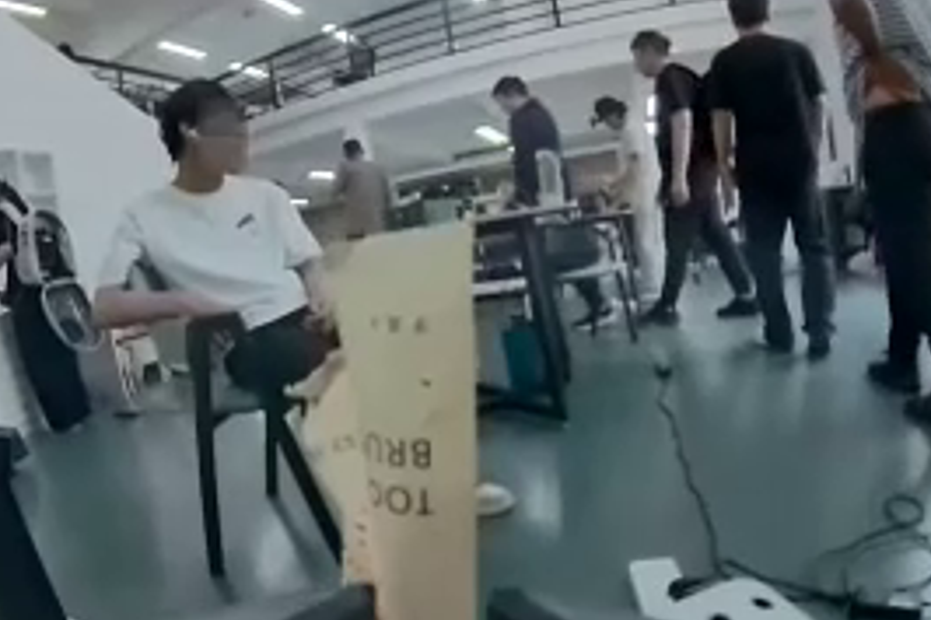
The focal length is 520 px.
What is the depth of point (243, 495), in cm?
169.0
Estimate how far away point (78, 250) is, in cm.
359.3
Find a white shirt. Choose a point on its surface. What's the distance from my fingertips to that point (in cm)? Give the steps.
Where the fingertips would meet: pixel (411, 575), depth ≈ 10.7 cm
White shirt: pixel (232, 246), depth ≈ 128.4 cm
Ahead = object depth − fingertip depth = 128.4 − 10.7 = 117.7 cm
Right of the fingertips ≈ -53.5 cm
Down from the fingertips ≈ -26.1 cm
Distance = √(ahead² + right² + down²) = √(117.7² + (-53.5)² + (-26.1)²) = 131.9 cm
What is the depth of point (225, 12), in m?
6.957
